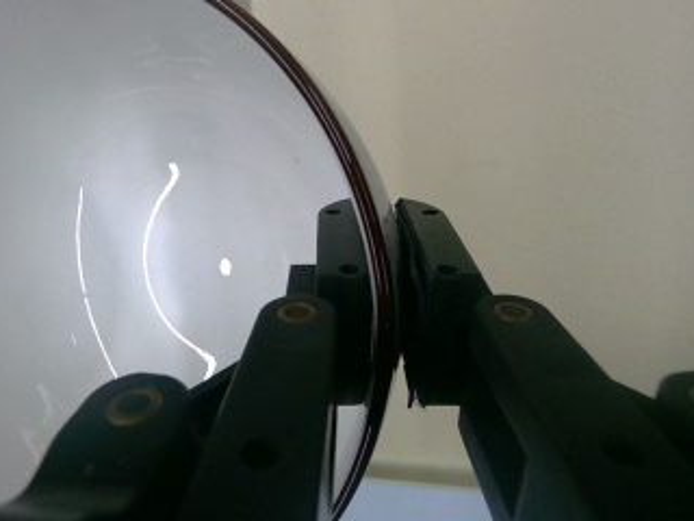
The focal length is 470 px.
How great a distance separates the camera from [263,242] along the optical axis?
155 millimetres

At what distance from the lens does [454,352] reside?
0.275ft

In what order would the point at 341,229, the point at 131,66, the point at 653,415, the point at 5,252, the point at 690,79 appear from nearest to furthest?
the point at 653,415
the point at 341,229
the point at 131,66
the point at 5,252
the point at 690,79

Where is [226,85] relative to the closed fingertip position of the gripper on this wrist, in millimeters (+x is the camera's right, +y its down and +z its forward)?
(-37, -42, 19)

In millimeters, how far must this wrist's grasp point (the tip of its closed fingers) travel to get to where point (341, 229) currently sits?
8

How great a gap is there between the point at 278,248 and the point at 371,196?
6.9 cm

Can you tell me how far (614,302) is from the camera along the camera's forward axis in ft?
0.821

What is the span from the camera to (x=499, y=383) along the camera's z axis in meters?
0.067

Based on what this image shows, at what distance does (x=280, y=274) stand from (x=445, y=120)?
0.150 m

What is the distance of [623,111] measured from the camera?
235 mm

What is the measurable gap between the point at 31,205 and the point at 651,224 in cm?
27.7

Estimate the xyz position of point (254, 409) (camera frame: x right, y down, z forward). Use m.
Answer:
(-0.011, 0.018, 0.058)

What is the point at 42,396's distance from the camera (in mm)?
181

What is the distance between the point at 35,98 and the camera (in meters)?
0.142

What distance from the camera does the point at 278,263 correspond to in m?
0.156

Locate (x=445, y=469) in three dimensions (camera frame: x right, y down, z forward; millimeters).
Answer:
(61, 129, 289)

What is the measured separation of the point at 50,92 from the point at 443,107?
0.187 m

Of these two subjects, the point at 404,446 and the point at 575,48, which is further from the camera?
the point at 404,446

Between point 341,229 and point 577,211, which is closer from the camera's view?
point 341,229

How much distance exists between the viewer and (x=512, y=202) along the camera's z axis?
0.257 m

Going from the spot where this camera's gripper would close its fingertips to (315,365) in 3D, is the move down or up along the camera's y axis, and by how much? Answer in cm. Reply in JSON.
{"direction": "down", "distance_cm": 1.9}

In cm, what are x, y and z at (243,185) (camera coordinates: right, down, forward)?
(-3.3, -2.4, 14.9)

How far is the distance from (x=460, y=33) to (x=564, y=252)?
0.130m

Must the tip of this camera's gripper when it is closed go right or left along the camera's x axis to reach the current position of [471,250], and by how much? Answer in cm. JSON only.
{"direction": "right", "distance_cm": 6.6}

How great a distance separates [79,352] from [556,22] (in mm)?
267

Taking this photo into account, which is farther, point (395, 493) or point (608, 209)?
point (395, 493)

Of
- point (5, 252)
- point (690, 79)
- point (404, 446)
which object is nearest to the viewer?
point (5, 252)
